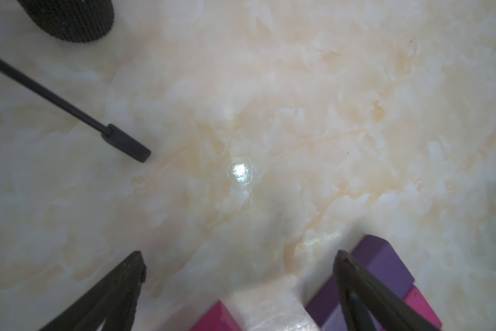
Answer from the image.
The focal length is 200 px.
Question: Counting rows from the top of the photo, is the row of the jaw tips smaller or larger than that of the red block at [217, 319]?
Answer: smaller

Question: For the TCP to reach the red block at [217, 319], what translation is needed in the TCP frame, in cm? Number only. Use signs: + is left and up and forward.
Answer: 1.2, -2.4, -1.1

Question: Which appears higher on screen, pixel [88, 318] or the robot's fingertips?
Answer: the robot's fingertips

